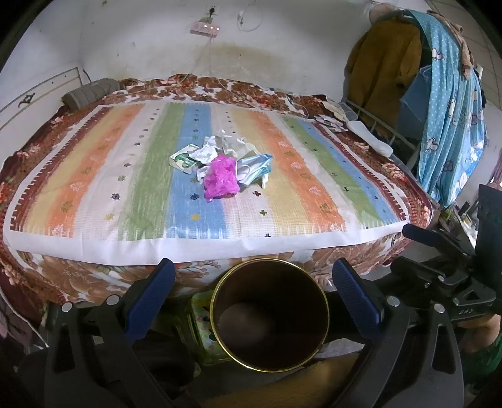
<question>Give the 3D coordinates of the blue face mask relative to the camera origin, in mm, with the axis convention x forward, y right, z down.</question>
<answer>422, -5, -88</answer>
